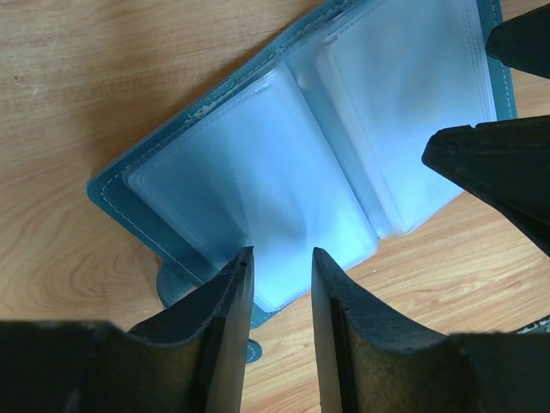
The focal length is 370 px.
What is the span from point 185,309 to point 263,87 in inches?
2.73

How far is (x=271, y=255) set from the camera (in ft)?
0.48

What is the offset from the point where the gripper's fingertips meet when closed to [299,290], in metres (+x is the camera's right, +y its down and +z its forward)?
(0.008, 0.018, 0.016)

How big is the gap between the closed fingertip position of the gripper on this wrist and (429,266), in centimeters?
10.3

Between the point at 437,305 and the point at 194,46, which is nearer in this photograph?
the point at 194,46

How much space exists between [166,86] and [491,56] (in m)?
0.12

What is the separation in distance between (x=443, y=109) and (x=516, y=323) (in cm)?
22.6

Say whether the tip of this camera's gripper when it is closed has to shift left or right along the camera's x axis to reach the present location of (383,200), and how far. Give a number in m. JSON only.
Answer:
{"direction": "right", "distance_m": 0.042}

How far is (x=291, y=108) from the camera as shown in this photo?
0.12 m

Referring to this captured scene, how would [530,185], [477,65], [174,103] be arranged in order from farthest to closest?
1. [477,65]
2. [174,103]
3. [530,185]

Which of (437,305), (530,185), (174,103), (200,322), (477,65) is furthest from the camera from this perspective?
(437,305)

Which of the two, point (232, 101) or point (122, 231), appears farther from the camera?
point (122, 231)

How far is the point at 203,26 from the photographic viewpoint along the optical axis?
112 mm

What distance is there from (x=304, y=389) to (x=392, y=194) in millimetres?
139

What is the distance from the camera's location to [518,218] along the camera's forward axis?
0.350 ft

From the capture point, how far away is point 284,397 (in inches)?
8.63

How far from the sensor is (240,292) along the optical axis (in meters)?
0.10

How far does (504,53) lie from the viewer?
0.443 ft

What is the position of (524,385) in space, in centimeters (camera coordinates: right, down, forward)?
(2.0, 1.5, 2.9)

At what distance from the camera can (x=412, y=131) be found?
14.1 cm

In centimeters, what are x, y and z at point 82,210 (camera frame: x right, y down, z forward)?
(-6.5, 0.1, 12.6)

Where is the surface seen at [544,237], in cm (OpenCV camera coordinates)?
(7.8, 0.9, 10.4)

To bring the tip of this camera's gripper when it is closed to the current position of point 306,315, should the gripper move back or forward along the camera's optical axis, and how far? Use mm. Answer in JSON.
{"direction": "forward", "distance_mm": 42}

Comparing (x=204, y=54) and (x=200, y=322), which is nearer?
(x=200, y=322)

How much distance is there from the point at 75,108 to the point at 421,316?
0.21 meters

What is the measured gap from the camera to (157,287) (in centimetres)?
14.4

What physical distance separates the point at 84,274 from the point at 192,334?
0.09 metres
